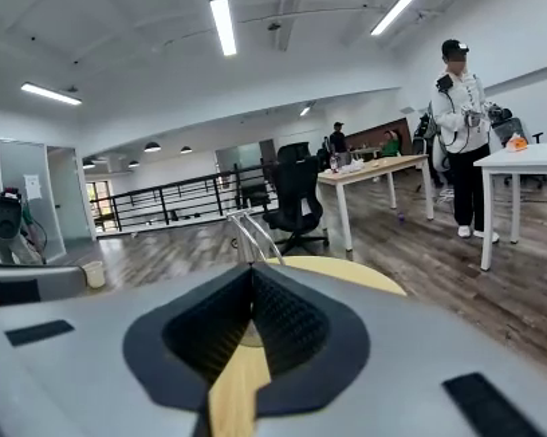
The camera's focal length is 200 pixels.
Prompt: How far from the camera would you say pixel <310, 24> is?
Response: 268.9 centimeters.

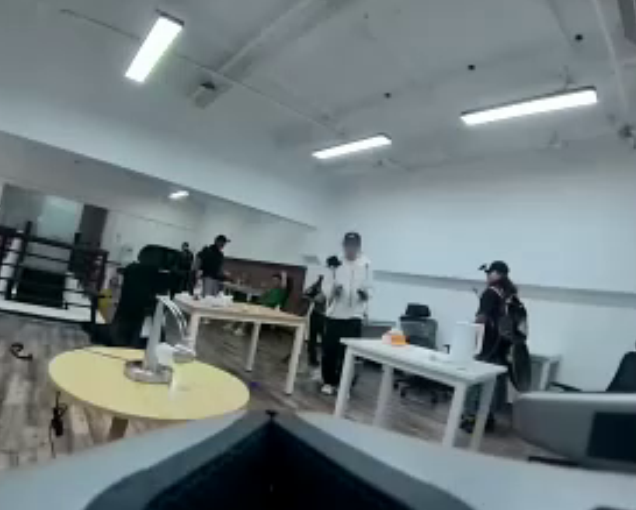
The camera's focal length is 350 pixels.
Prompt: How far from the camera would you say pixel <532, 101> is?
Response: 266.5 centimeters.

